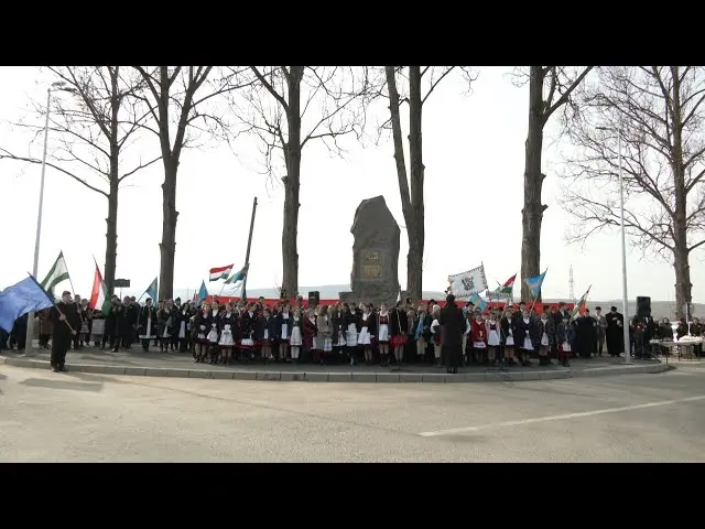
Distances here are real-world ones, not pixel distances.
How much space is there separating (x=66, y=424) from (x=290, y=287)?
51.5 feet

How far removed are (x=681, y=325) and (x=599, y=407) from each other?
18539 mm

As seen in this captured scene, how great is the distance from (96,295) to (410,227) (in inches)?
447

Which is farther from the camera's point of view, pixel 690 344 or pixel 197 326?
pixel 690 344

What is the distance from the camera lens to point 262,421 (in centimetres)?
816

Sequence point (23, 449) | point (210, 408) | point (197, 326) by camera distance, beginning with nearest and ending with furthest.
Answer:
point (23, 449), point (210, 408), point (197, 326)

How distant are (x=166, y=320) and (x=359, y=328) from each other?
6936 mm

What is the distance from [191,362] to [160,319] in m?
3.47

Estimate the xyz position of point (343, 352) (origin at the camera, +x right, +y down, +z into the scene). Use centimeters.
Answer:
(-27, 253, 1661)

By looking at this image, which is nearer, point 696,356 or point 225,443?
point 225,443

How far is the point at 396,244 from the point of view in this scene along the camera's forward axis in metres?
21.9

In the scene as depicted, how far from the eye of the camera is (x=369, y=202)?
22.2 metres

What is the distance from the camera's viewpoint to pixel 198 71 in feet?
82.1

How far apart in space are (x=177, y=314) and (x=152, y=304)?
1.31 metres

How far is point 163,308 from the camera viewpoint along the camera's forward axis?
19250mm

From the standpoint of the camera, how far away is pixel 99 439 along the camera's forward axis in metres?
6.87

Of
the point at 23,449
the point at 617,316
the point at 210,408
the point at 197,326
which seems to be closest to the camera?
the point at 23,449

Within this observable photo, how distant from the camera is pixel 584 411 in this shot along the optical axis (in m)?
9.37

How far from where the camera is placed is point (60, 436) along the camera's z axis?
6.96 metres

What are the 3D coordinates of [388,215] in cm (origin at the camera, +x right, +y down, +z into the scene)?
(137, -187, 2200)

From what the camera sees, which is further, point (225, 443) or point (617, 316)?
point (617, 316)

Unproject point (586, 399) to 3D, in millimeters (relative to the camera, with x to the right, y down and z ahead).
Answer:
(4376, 2523, 10758)

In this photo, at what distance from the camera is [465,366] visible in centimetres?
1565
